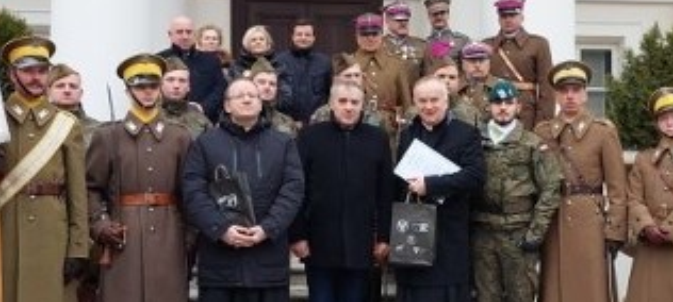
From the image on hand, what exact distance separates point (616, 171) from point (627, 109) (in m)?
4.55

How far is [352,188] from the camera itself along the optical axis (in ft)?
21.9

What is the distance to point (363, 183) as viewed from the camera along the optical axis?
22.0 feet

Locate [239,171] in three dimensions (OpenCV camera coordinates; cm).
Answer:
(-54, 11, 626)

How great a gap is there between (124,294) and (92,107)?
3.30 m

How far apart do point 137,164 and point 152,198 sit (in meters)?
0.21

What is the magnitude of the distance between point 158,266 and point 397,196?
1.55 meters

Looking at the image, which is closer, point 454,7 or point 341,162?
point 341,162

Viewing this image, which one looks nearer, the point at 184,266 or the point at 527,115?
the point at 184,266

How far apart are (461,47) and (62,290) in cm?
405

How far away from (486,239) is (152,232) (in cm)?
207

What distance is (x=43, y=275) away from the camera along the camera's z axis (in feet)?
19.2

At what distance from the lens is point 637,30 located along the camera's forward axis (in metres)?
14.0

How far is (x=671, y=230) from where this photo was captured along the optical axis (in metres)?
6.49

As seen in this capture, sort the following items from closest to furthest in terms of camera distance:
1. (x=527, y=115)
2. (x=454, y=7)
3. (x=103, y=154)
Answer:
1. (x=103, y=154)
2. (x=527, y=115)
3. (x=454, y=7)

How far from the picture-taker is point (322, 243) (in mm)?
6664

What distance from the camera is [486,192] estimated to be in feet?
22.3

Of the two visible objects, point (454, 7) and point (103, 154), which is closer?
point (103, 154)

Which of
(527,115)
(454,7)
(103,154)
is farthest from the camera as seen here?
(454,7)

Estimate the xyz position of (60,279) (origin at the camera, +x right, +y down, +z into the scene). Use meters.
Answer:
(-1.45, 0.68, 5.90)

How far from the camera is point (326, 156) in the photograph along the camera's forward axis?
263 inches

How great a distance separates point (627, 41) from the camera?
45.7 feet

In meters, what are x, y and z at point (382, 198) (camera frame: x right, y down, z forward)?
(0.28, 0.29, 6.78)
